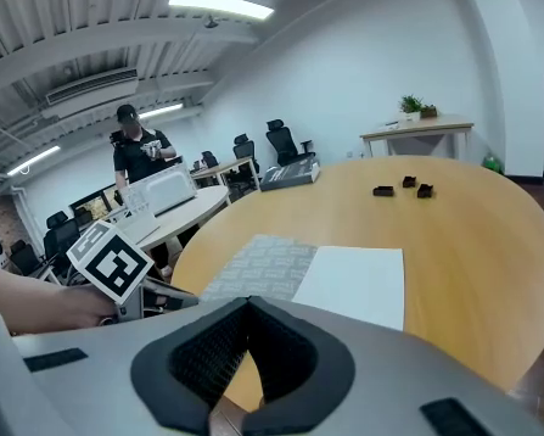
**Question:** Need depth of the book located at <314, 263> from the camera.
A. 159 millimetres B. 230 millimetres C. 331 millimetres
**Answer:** C

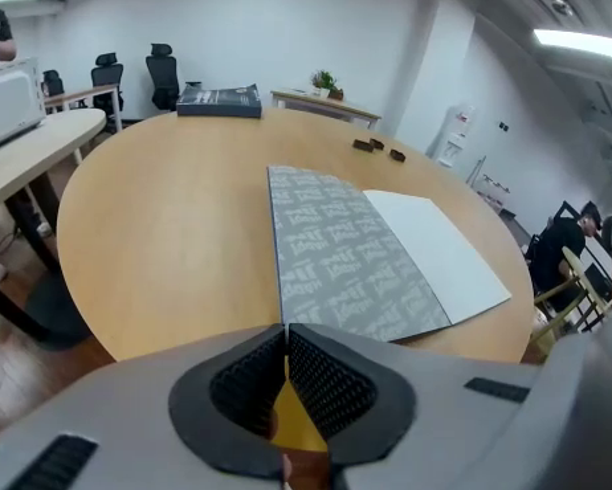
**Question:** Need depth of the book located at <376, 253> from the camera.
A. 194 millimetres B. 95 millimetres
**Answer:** A

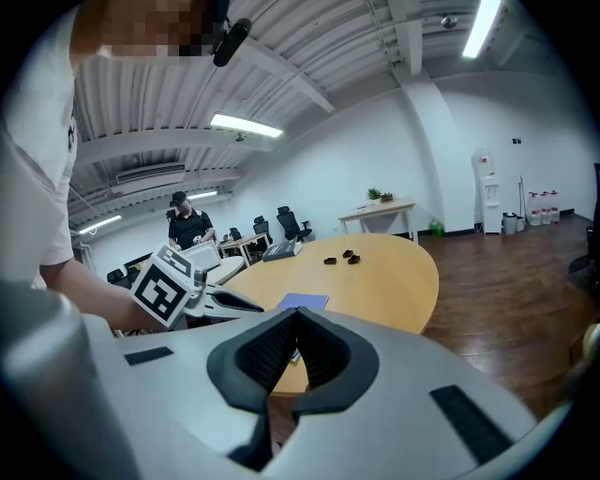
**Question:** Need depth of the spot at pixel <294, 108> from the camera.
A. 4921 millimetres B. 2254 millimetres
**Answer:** B

